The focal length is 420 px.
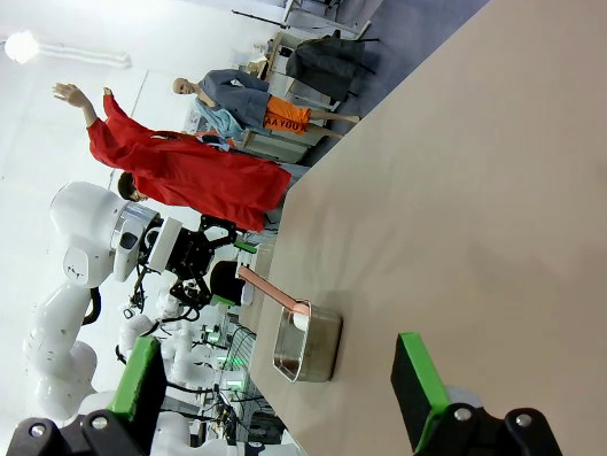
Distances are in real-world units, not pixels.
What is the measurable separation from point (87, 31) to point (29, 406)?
166.88 inches

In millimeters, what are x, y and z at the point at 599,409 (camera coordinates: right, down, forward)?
(177, 106, 184)

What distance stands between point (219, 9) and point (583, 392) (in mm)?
3973

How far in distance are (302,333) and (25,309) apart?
4.385 meters

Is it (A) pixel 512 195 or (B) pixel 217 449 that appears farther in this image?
(B) pixel 217 449

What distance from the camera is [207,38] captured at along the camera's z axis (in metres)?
3.818

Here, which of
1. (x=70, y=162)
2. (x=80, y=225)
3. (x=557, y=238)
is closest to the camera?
(x=557, y=238)

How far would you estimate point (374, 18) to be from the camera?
11.321ft

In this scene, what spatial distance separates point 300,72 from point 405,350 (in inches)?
134.47

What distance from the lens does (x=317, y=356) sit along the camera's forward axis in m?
0.582

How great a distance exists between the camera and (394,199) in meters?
0.548

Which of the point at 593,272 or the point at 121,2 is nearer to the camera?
the point at 593,272

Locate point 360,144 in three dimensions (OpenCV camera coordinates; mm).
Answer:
(103, -150, 730)

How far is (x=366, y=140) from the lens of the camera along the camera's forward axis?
27.90 inches

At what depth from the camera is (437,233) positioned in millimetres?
424

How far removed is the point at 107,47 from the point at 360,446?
4.716 metres

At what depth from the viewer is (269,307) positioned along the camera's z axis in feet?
3.724

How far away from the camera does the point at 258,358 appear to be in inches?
44.04

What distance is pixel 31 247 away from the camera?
3.883 meters

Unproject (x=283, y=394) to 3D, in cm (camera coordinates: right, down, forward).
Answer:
(-3.8, 33.9, 80.1)

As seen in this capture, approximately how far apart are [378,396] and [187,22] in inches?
158.10

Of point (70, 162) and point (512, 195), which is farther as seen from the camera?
point (70, 162)

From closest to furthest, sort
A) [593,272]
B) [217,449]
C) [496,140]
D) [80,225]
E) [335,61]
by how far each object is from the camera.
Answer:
[593,272] < [496,140] < [80,225] < [217,449] < [335,61]
